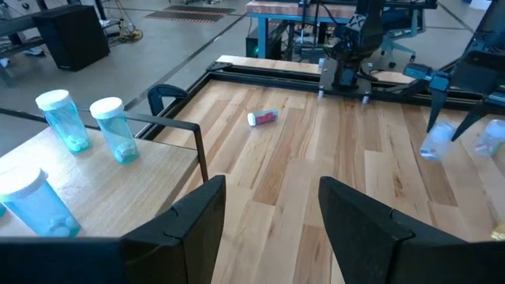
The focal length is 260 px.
Which object, the white cap at (107, 107) or the white bottle at (434, 150), has more distance to the camera?
Answer: The white bottle.
Width across the white cap at (107, 107), please. Round it.
Answer: 3 cm.
The length of the white bottle at (434, 150) is what? Round it.
Answer: 7 cm.
Please give distance of the white cap at (107, 107) from the white bottle at (434, 150). Round it.
Answer: 49 cm.
